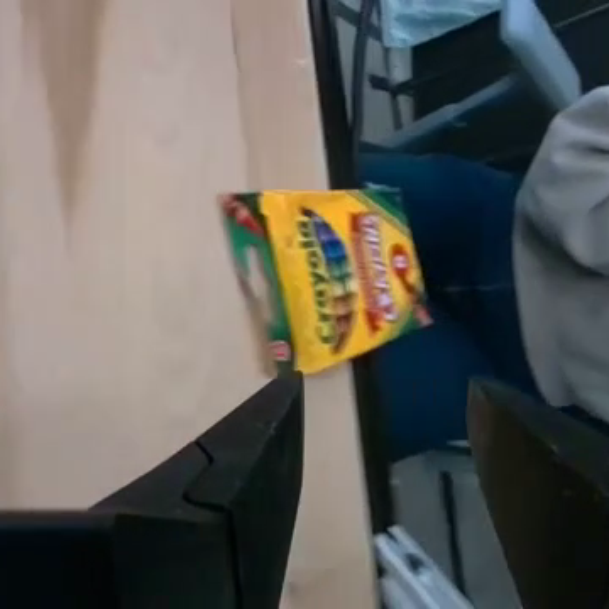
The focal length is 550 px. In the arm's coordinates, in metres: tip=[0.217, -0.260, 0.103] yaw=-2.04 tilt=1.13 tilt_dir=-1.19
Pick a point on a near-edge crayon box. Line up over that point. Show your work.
Near-edge crayon box: pixel (330, 278)
Where the gripper would land: (132, 445)
Gap right in the image ≈ 0.064 m
Gap up in the image ≈ 0.072 m
Image right, in the arm's axes = (cos(yaw), sin(yaw)) = (cos(-2.04), sin(-2.04)) = (-0.452, -0.892)
Image up, in the arm's axes = (-sin(yaw), cos(yaw)) = (0.892, -0.452)
Move = gap right * image right + gap up * image up = 0.064 * (-0.452, -0.892) + 0.072 * (0.892, -0.452) = (0.035, -0.090) m
Target = tip + move = (0.217, -0.260) + (0.035, -0.090) = (0.252, -0.350) m
Length of the move = sqrt(0.035^2 + (-0.090)^2) = 0.097 m
Lined up before the move (within 0.02 m)? 0.097 >= 0.02, so no
